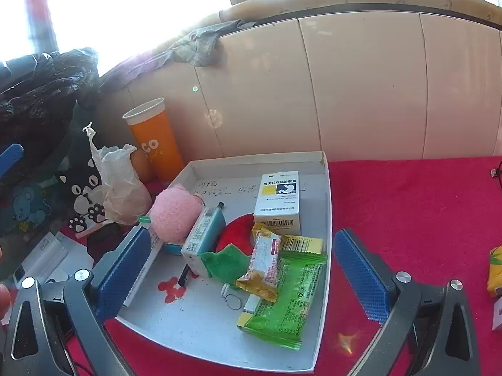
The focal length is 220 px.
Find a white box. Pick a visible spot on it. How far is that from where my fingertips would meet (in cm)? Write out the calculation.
Where the fingertips would meet: at (243, 230), depth ≈ 12.9 cm
White box: at (277, 198), depth ≈ 25.5 cm
Forward = object depth − fingertip depth = 25.5 − 12.9 = 12.6 cm
Right of the fingertips ≈ 4.1 cm
Down from the fingertips ≈ -0.3 cm
Distance = √(forward² + right² + down²) = √(12.6² + 4.1² + (-0.3)²) = 13.3 cm
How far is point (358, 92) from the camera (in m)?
0.297
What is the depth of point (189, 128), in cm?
44.9
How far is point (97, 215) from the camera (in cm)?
36.7
